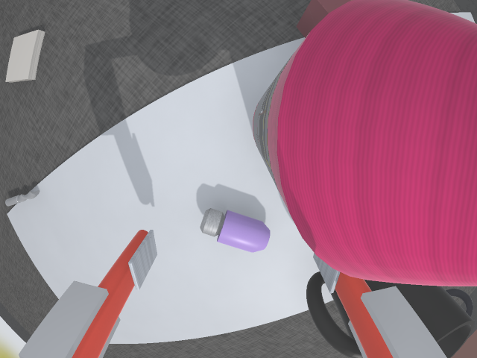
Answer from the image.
How far does the bottle sit to either side of the jaws? Reply in plain English.
0.018 meters to the right or so.

What depth does the camera see the bottle at? Reply in plain English.
Roughly 0.022 meters.

Left or right of the claw is the tile at (x=24, y=57)? Reply in plain English.
The tile at (x=24, y=57)? left.

As seen by the hand camera, should the hand move up or down to line up on the bottle? Reply in plain English.
Up, in its own frame.

The drill bit: left or right of the hand? Reply in plain English.
Pretty sure it's left.

What is the plug's position relative to the fingertips, in the tool frame? Reply in plain English.
Go 0.000 meters to the right, 0.010 meters up and 0.004 meters forward.

